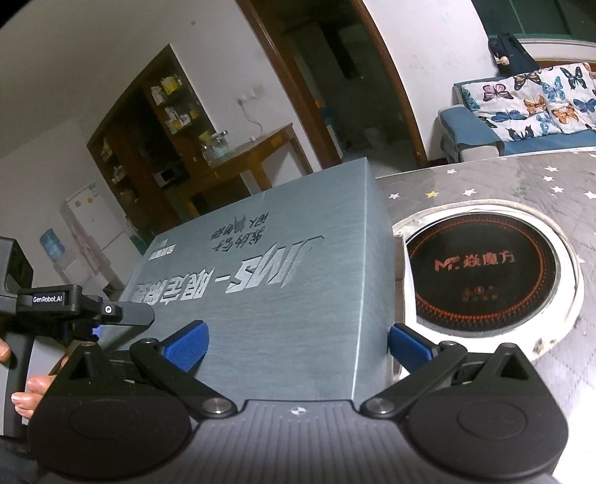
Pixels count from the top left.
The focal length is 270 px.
Depth-wise, which is further back, pixel <345, 109> or pixel <244, 75>? Answer: pixel <345, 109>
Depth-wise, which is further back, pixel <392, 403> or pixel <132, 63>? Answer: pixel <132, 63>
Depth-wise, which is further back, pixel <384, 55> or pixel <116, 102>? Answer: pixel <116, 102>
In this picture, how far from the camera is pixel <109, 216>? Answer: roughly 3.01 meters
